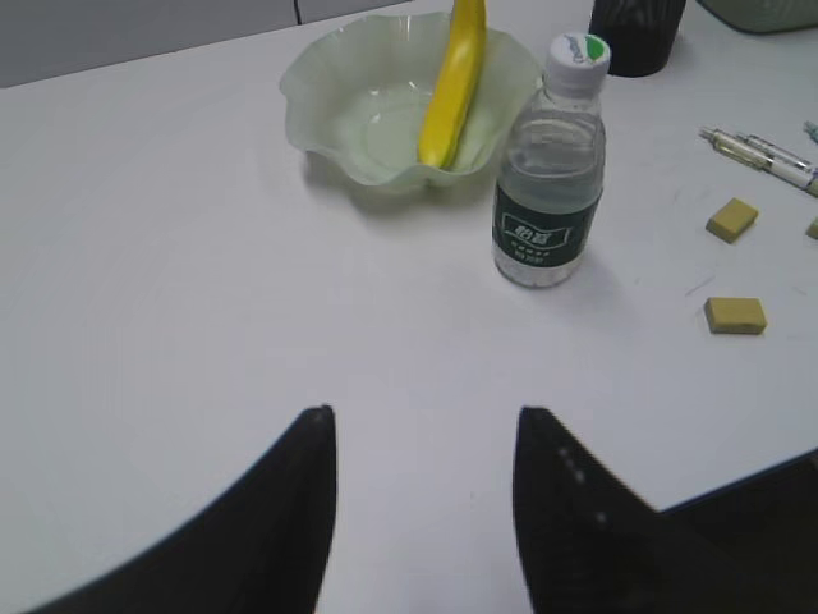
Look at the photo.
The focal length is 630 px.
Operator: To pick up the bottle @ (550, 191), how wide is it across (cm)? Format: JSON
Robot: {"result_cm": 5.9}
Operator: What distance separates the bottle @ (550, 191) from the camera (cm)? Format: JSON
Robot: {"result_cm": 36.6}
